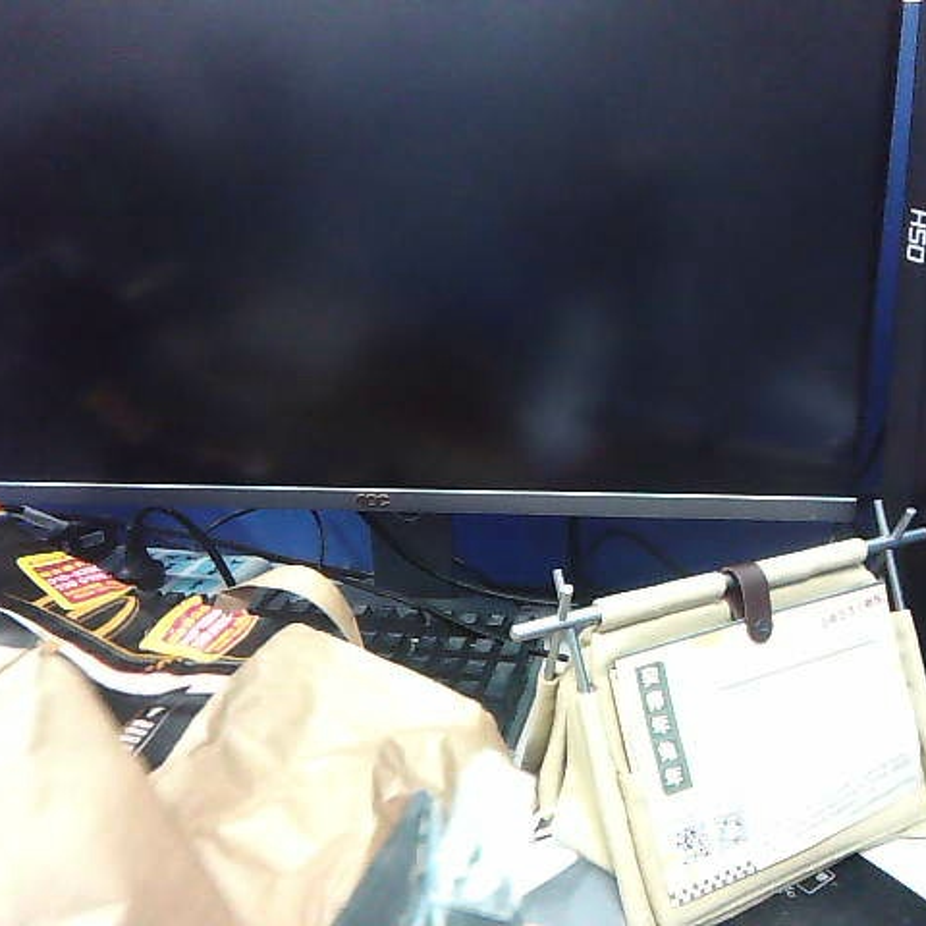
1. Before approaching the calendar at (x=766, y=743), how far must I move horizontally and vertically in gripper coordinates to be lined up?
Shift 12.3 cm to the right and 26.3 cm down.
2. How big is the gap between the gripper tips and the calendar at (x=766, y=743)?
Close to 37.4 cm.
